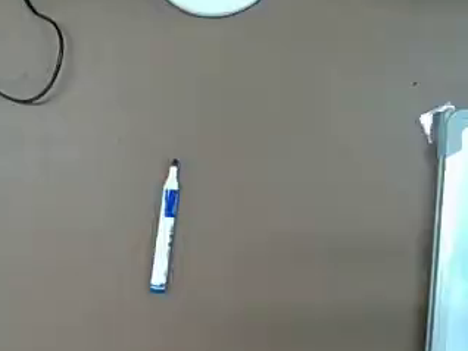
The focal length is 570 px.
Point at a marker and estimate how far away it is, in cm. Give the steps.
Position in the image: (171, 187)
Edges: (157, 293), (174, 159)
Size in pixels = sqrt((174 - 157)^2 + (293 - 159)^2) = 135 px
Actual size: about 13.8 cm
Depth = focal length * actual size / size in pixels = 570 * 13.8 / 135 = 58.3 cm
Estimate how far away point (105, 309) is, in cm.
60.7
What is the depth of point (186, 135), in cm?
58.1
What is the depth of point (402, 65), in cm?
56.4
